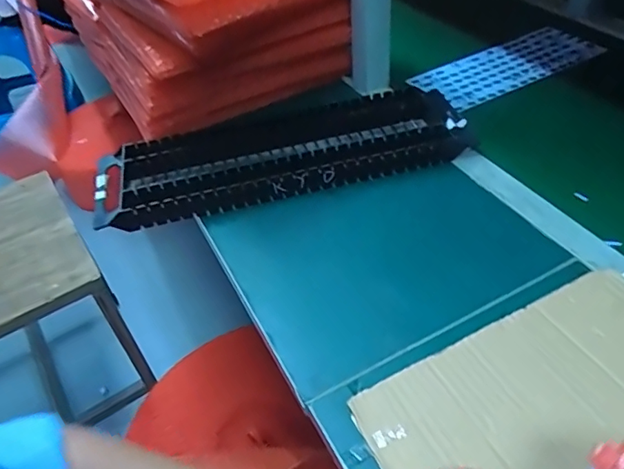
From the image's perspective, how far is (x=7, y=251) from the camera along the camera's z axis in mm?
1024

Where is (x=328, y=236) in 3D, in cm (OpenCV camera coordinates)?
(1.9, 0.2, 60.3)

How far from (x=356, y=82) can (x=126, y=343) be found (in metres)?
0.690

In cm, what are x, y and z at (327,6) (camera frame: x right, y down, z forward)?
(2.0, -30.4, 69.7)

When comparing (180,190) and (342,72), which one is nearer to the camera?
(180,190)

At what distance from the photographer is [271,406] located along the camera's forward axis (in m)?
1.017

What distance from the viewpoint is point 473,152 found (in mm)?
642

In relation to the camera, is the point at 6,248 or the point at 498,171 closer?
the point at 498,171

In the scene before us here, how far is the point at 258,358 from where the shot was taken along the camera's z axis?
1.059 metres

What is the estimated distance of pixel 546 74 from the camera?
796 mm

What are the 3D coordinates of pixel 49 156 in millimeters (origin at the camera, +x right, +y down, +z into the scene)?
(-862, -255, 1728)

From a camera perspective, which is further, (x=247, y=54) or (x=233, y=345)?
(x=233, y=345)

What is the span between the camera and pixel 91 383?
1525 millimetres

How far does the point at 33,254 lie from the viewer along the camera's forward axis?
1.000m

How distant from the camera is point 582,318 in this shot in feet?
1.492

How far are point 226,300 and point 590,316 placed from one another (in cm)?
163.0

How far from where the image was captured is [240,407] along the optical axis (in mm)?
1021

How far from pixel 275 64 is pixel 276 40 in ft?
0.139

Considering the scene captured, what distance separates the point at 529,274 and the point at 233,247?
0.314m

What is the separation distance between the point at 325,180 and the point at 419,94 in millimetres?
207

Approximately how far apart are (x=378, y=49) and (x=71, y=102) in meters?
1.615

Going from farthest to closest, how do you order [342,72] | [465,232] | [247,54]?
[342,72]
[247,54]
[465,232]

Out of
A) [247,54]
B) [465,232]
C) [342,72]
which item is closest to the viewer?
[465,232]
